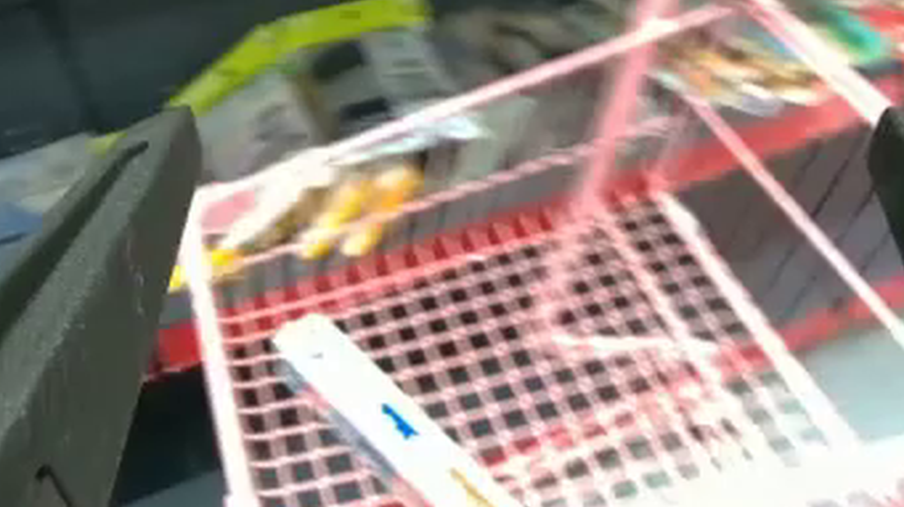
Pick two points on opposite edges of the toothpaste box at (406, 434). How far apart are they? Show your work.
True size ~ 4.0 cm
Endpoints: (376, 465), (425, 416)
Apparent size = sqrt((425 - 376)**2 + (465 - 416)**2) = 69 px
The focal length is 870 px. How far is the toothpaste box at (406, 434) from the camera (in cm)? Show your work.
Distance = focal length * true size / apparent size = 870 * 4.0 / 69 = 50.4 cm
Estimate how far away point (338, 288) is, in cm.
81.1
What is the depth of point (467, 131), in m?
0.78
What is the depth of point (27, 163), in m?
0.83
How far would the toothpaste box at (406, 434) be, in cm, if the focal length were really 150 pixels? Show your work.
Distance = focal length * true size / apparent size = 150 * 4.0 / 69 = 8.7 cm
